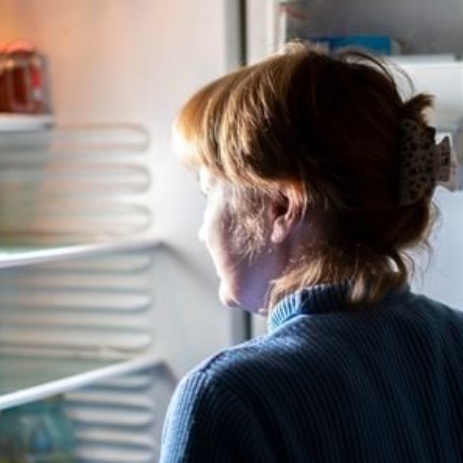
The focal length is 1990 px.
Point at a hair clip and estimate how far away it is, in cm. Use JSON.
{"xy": [423, 162], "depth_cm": 176.8}
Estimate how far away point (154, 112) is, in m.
2.37
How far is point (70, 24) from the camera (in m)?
2.42
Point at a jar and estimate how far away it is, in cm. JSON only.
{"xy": [16, 78], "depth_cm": 242.1}
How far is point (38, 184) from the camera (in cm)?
247.8
